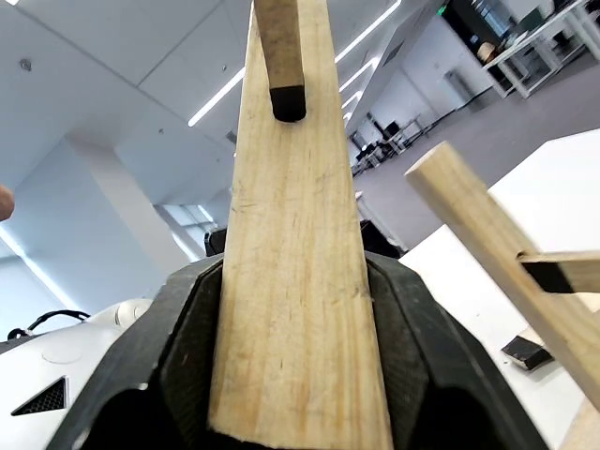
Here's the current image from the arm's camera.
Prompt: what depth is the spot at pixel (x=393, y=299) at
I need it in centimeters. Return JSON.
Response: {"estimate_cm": 6.5}

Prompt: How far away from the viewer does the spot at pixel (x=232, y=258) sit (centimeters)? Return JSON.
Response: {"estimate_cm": 8.4}

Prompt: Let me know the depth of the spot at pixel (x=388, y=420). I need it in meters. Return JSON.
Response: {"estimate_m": 0.062}

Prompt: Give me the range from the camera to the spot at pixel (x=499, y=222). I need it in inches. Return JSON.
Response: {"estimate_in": 7.4}

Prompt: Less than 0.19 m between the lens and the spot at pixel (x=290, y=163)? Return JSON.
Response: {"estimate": true}

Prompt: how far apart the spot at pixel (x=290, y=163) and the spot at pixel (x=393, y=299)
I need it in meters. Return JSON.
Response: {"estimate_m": 0.057}

